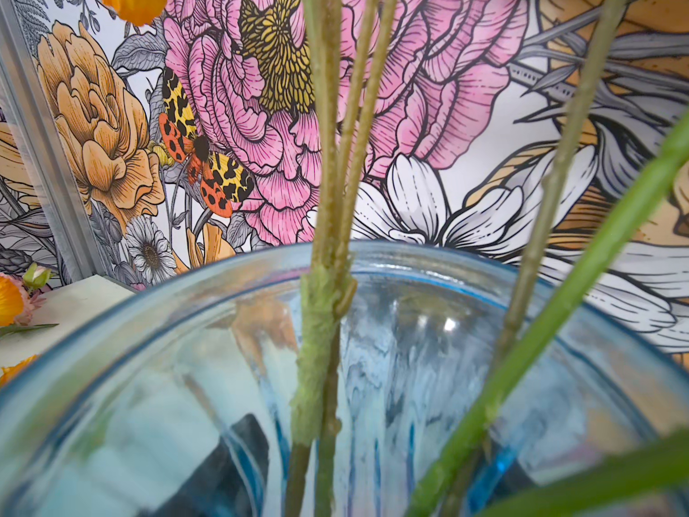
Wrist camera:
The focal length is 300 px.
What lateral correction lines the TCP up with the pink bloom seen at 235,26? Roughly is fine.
left: 10 centimetres
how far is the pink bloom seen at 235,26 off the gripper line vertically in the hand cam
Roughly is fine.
up: 14 centimetres
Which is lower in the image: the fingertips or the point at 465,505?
the point at 465,505
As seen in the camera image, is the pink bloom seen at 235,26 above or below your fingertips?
above
